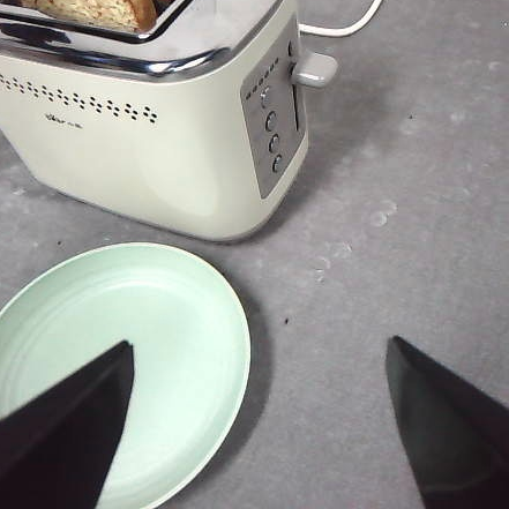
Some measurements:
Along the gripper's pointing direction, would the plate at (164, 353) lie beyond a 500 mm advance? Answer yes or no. no
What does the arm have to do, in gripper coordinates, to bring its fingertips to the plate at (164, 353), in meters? Shift 0.069 m left, 0.147 m down and 0.215 m forward.
